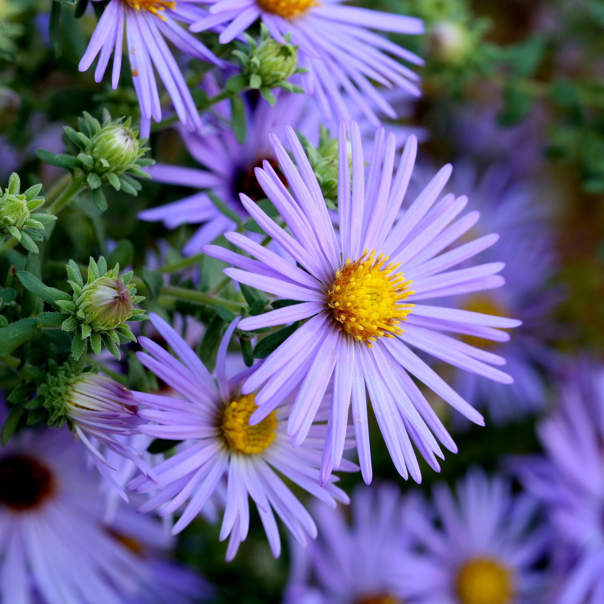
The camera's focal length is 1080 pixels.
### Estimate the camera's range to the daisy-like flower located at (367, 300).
Somewhere near 11.8 cm.

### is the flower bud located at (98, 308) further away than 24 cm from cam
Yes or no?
No.

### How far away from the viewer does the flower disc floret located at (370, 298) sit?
Roughly 11.9 cm from the viewpoint.

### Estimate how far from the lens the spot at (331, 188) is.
Approximately 12.2 cm.

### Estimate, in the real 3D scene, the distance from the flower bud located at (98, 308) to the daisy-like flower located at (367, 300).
About 3.0 cm, straight-line.

